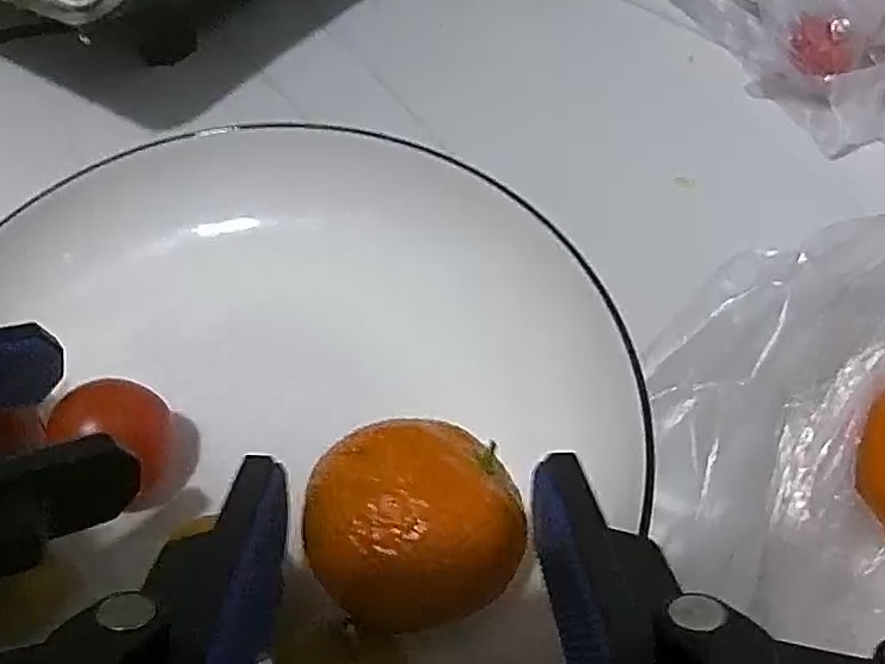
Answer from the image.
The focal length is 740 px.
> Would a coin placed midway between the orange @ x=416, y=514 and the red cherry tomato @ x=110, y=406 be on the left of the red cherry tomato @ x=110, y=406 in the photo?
no
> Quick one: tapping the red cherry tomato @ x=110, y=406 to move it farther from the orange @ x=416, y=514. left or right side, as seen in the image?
right
